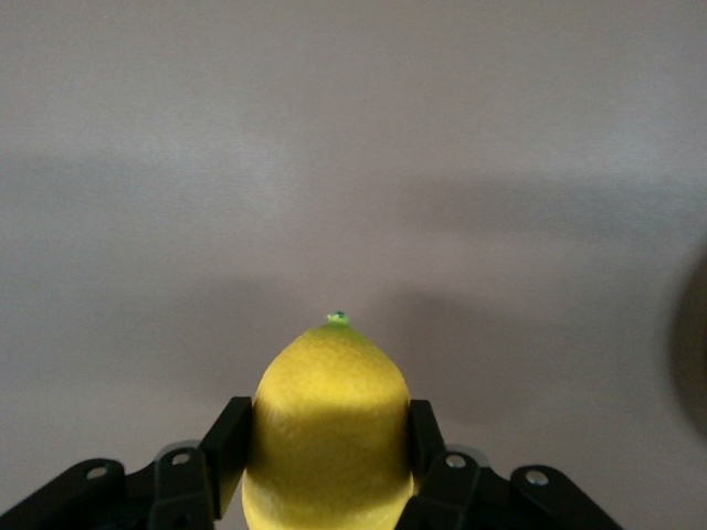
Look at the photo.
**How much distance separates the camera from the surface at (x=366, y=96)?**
around 24.2 cm

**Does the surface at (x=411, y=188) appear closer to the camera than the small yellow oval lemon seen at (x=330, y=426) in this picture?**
no

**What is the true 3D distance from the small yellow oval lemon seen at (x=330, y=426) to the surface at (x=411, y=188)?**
around 15.6 cm

